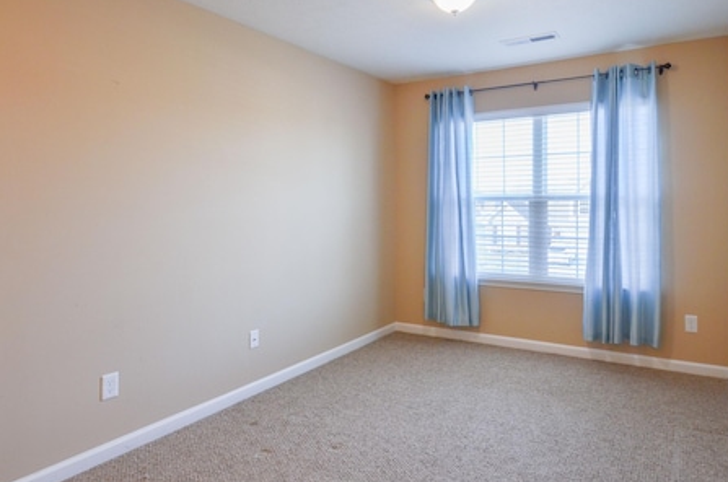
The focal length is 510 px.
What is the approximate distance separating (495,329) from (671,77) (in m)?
2.45

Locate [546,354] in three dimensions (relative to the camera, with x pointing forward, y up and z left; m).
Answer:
(4.28, -0.95, -1.54)

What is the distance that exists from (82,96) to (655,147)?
3711mm

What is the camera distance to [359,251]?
15.0 feet

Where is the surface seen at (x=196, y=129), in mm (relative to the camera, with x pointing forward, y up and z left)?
(3070, 661, 986)

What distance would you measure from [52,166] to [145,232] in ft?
1.83

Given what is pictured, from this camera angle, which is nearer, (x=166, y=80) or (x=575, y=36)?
(x=166, y=80)

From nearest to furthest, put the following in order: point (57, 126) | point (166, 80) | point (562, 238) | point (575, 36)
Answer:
point (57, 126), point (166, 80), point (575, 36), point (562, 238)

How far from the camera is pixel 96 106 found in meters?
2.59

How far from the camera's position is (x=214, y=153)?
10.5 feet

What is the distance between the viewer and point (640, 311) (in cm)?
381

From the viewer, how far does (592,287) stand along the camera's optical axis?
4.00 m

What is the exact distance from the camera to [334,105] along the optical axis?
422 cm

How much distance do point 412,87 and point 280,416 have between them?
3235mm

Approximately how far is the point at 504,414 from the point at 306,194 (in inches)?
82.2

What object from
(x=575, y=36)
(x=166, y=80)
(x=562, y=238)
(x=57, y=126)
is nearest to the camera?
(x=57, y=126)

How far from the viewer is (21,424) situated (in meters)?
2.35

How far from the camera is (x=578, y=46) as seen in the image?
3.75 meters

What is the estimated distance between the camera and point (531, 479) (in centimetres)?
237

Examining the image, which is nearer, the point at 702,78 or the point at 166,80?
the point at 166,80

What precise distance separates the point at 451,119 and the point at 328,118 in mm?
1158

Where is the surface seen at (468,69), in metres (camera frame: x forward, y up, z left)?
(4.45, 1.51, -0.92)

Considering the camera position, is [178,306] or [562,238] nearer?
[178,306]
